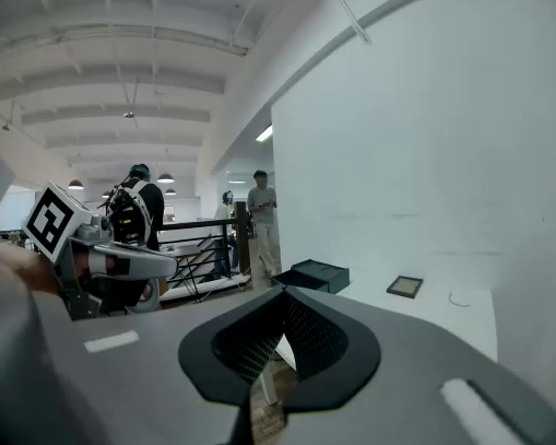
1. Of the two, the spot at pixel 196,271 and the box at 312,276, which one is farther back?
The spot at pixel 196,271 sits farther back.
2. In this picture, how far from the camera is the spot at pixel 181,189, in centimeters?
Estimated at 524 cm.
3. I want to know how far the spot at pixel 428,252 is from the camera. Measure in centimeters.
About 51 cm from the camera.
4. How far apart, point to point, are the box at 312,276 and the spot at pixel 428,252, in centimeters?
Around 48 cm, point to point.
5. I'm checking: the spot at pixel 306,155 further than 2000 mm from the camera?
No.
